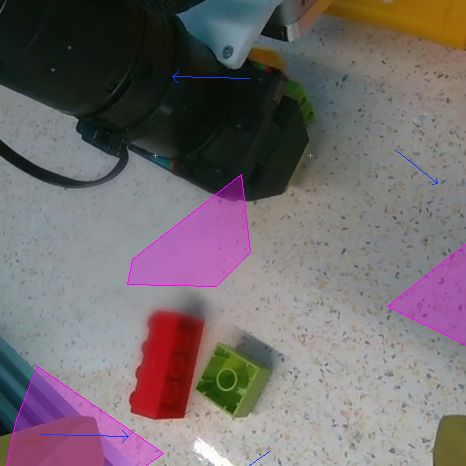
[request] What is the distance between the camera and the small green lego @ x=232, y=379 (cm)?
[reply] The small green lego @ x=232, y=379 has a depth from the camera of 26.6cm.
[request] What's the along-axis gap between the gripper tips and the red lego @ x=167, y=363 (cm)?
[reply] The forward offset of the red lego @ x=167, y=363 from the gripper's fingertips along the tool axis is 14.7cm.
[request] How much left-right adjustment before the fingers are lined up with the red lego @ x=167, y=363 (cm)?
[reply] To line the gripper up with the red lego @ x=167, y=363, it needs to move 5.7cm to the left.
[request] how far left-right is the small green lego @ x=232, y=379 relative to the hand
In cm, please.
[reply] Laterally, the small green lego @ x=232, y=379 lies away from the gripper tips by 1.8cm to the left.
